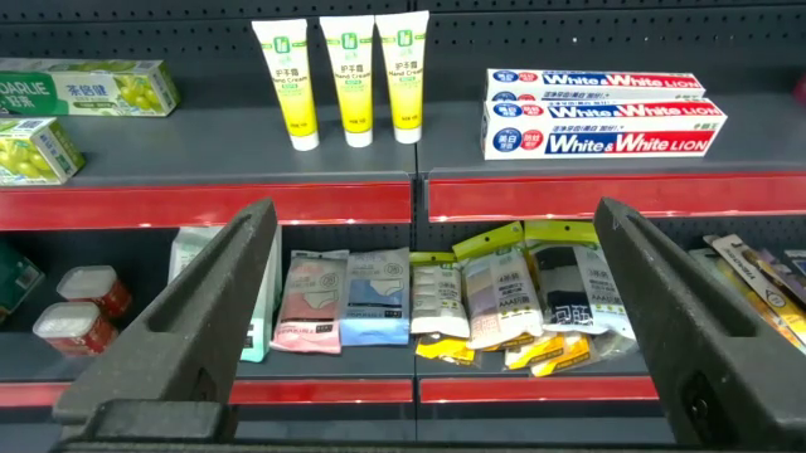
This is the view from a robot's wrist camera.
**Question:** Longest visible extent of the clamped toothpaste box at [542, 130]? In centimetres, please.
**Answer:** About 21.9 cm.

**Question:** Ignore everything else; how wide is the clamped toothpaste box at [542, 130]? In centimetres, please.
**Answer:** About 5.0 cm.

**Question:** Estimate the distance that separates the clamped toothpaste box at [542, 130] and the green box at [48, 87]. In centimetres, please.
**Answer:** About 53.3 cm.

**Question:** Camera distance of the clamped toothpaste box at [542, 130]? In centimetres, please.
**Answer:** About 37.2 cm.

**Question:** Depth to the green box at [48, 87], please. In centimetres, please.
**Answer:** About 46.6 cm.

